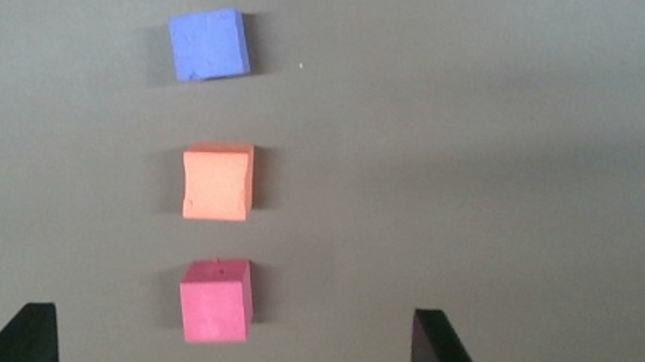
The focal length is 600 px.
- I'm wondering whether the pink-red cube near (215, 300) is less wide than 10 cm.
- Yep.
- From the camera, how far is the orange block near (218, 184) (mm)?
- 564 mm.
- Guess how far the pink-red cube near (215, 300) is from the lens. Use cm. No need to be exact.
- 57 cm.
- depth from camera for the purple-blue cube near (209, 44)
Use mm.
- 541 mm.
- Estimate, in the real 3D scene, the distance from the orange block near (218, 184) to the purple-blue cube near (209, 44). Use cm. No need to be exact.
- 13 cm.
